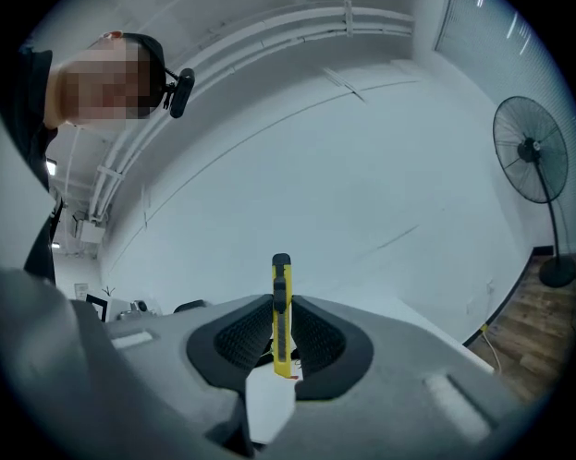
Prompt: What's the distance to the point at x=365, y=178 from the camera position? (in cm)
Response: 70.7 cm

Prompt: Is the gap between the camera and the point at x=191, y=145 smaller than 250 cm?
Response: yes

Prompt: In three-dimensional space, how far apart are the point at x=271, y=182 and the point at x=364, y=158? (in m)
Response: 0.588 m

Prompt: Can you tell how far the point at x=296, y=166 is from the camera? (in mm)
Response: 815 mm

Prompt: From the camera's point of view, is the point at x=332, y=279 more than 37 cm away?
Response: yes

